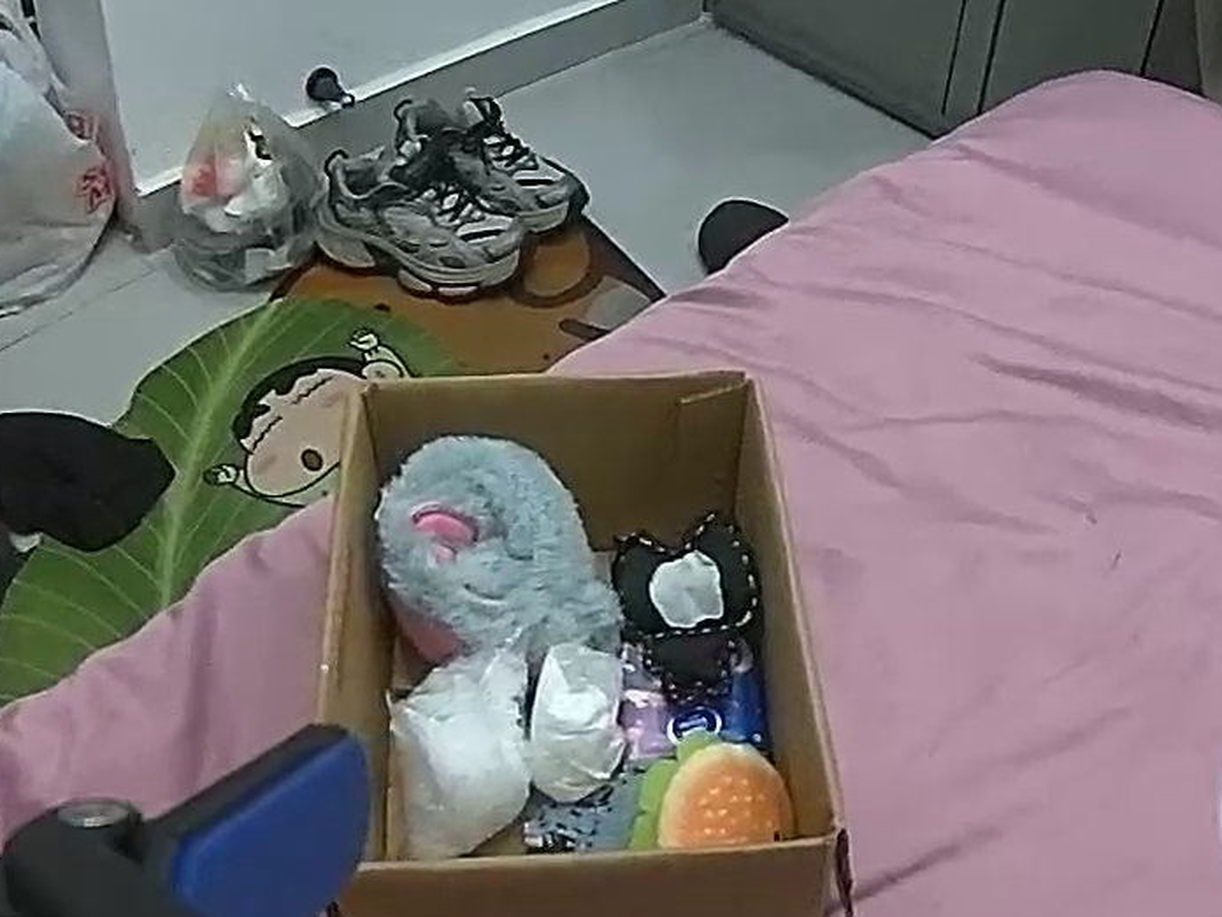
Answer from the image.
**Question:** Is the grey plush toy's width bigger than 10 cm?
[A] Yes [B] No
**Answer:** B

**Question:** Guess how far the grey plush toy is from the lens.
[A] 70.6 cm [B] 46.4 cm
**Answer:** B

